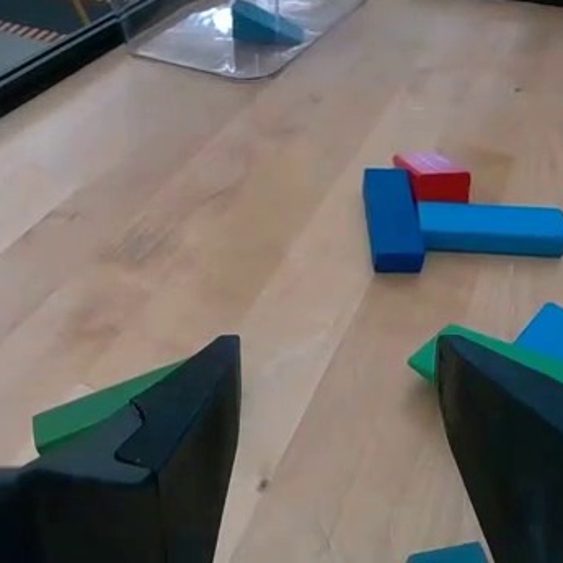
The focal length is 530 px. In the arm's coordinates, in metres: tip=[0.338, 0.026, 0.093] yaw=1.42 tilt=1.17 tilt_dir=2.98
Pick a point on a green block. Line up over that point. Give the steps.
Green block: at (64, 421)
Going straight down, the gripper lands at: (308, 548)
Offset right in the image ~ -0.087 m
Offset up in the image ~ 0.034 m
Image right, in the arm's axes = (cos(yaw), sin(yaw)) = (cos(1.42), sin(1.42)) = (0.150, 0.989)
Image up, in the arm's axes = (-sin(yaw), cos(yaw)) = (-0.989, 0.150)
Move = offset right * image right + offset up * image up = -0.087 * (0.150, 0.989) + 0.034 * (-0.989, 0.150) = (-0.047, -0.081) m
Goal = tip + move = (0.338, 0.026) + (-0.047, -0.081) = (0.291, -0.055) m
Distance to move = sqrt((-0.047)**2 + (-0.081)**2) = 0.094 m
Lined up before the move (within 0.02 m)? 0.094 >= 0.02, so no
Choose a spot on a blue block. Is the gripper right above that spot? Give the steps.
Blue block: at (464, 227)
Going straight down, the gripper lands at: (308, 548)
Offset right in the image ~ 0.084 m
Offset up in the image ~ 0.147 m
Image right, in the arm's axes = (cos(yaw), sin(yaw)) = (cos(1.42), sin(1.42)) = (0.150, 0.989)
Image up, in the arm's axes = (-sin(yaw), cos(yaw)) = (-0.989, 0.150)
Move = offset right * image right + offset up * image up = 0.084 * (0.150, 0.989) + 0.147 * (-0.989, 0.150) = (-0.133, 0.105) m
Goal = tip + move = (0.338, 0.026) + (-0.133, 0.105) = (0.205, 0.131) m
Distance to move = sqrt((-0.133)**2 + 0.105**2) = 0.169 m
Lined up (within 0.02 m)? 0.169 >= 0.02, so no
